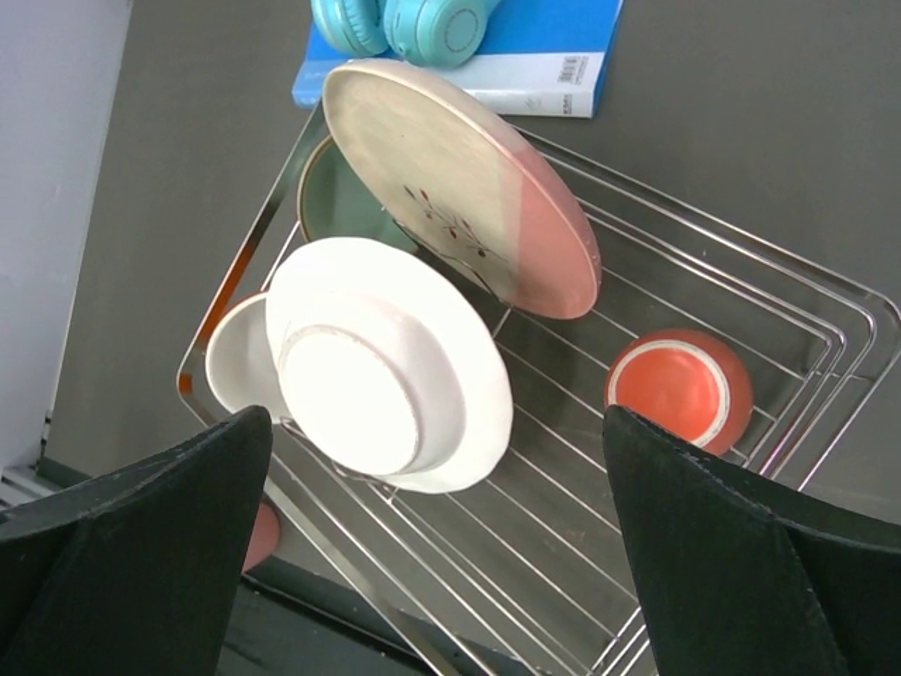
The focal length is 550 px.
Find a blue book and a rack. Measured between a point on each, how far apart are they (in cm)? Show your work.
Blue book: at (539, 64), depth ≈ 45.2 cm
Rack: at (511, 564), depth ≈ 43.0 cm
Difference in the image plane ≈ 40.4 cm
Depth difference = 45.2 − 43.0 = 2.2 cm
Straight-line distance = √(difference in the image plane² + depth difference²) = √(40.4² + 2.2²) = 40.5 cm
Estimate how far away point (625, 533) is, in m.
0.13
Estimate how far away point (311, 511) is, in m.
0.52
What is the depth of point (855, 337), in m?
0.35
